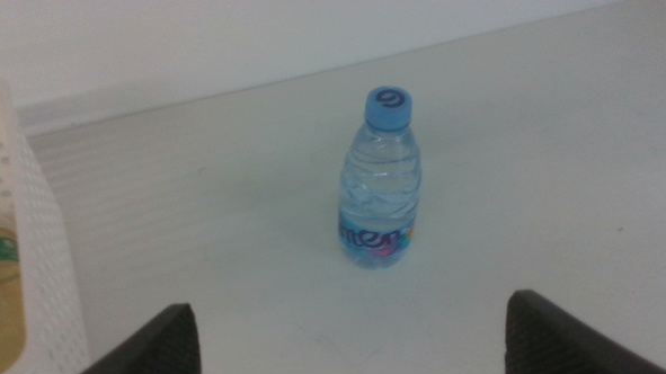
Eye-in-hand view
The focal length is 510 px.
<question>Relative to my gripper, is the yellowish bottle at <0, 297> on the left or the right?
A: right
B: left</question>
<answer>B</answer>
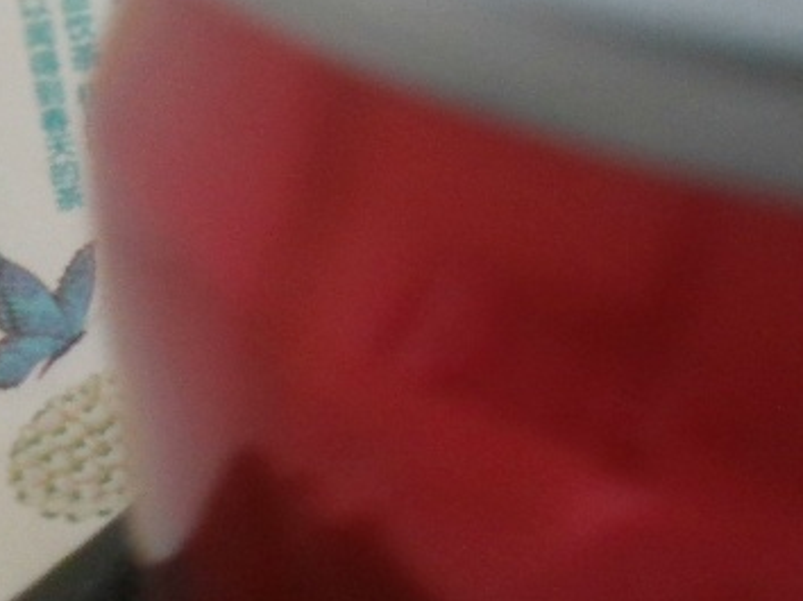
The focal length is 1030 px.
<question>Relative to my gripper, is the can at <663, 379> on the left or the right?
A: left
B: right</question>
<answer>B</answer>
